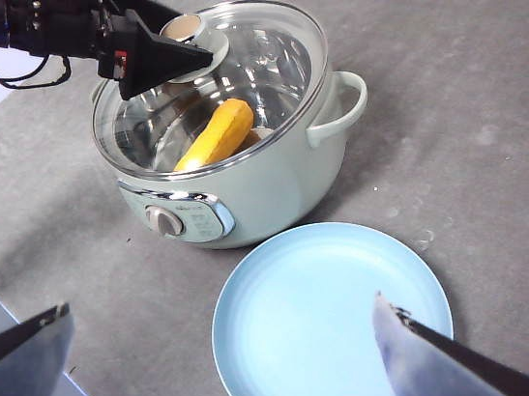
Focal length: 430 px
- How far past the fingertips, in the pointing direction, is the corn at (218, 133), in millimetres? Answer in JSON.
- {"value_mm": 340}
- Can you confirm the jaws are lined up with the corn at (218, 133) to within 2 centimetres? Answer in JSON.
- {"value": true}
